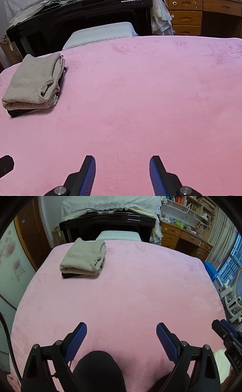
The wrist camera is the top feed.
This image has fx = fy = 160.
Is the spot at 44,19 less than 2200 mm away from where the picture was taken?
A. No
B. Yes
B.
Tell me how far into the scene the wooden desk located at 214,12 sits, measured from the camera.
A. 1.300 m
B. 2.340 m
A.
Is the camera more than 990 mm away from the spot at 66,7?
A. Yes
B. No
A.
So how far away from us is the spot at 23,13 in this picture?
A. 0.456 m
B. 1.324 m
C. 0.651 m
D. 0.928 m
B.
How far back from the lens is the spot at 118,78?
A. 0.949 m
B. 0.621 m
B.
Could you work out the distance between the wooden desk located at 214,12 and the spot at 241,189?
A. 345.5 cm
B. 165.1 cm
B.
